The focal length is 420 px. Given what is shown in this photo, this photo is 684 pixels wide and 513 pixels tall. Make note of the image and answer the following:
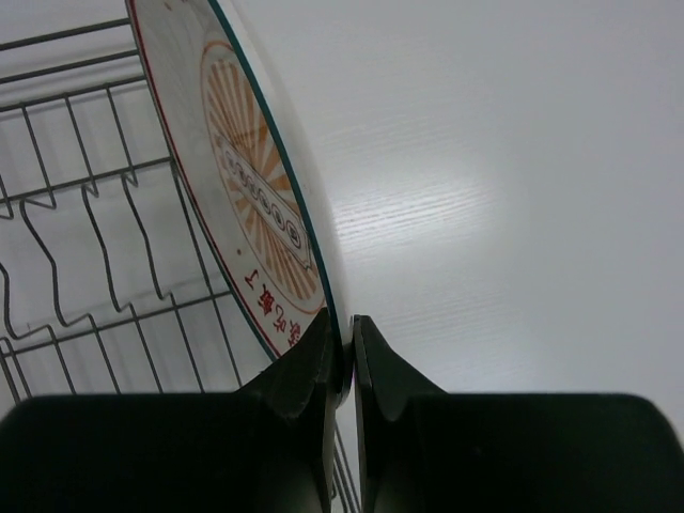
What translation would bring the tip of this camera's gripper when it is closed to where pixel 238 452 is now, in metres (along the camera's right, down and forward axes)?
(-0.008, -0.004, -0.110)

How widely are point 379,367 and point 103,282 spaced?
0.31 m

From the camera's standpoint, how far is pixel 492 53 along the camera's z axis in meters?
0.35

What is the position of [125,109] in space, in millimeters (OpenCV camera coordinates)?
(-175, -119, 324)

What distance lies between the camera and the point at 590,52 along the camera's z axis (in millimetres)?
364

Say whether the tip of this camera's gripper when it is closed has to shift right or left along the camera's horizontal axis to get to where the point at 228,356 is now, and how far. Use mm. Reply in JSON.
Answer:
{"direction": "left", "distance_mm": 98}

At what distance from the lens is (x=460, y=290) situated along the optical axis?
0.37 metres

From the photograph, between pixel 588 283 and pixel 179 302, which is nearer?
pixel 179 302

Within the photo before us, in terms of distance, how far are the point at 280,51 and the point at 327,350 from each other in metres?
0.30

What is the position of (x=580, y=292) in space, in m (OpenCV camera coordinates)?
(0.211, 0.028, 0.381)

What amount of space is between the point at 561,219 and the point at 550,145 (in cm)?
6.6

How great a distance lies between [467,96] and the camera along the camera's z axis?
1.162ft

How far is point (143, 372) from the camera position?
34.1cm

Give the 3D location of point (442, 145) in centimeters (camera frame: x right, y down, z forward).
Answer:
(7.9, -9.8, 35.5)

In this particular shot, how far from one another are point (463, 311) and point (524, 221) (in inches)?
3.76

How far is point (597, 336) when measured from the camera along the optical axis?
0.39m

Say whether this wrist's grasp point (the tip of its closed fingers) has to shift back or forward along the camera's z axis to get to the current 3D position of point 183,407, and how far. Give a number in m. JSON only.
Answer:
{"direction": "back", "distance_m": 0.116}

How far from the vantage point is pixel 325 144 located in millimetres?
344

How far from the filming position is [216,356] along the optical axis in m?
0.35

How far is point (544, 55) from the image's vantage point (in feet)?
1.18

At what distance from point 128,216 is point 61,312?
0.09 m

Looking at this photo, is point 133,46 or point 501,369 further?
point 501,369

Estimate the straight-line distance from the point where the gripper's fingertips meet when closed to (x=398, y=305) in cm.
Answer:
21.7

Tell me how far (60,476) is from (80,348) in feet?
1.20

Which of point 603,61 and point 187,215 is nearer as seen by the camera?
point 187,215
